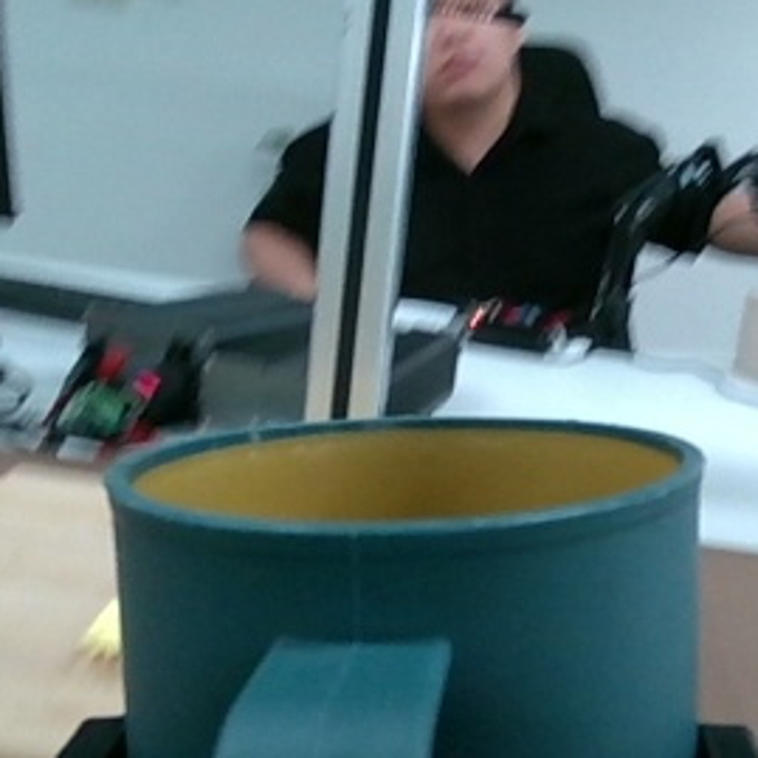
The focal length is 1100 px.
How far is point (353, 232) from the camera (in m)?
0.57
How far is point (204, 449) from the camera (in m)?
0.16
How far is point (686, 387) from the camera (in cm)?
109.1
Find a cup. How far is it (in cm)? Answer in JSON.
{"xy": [407, 686], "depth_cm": 10.3}
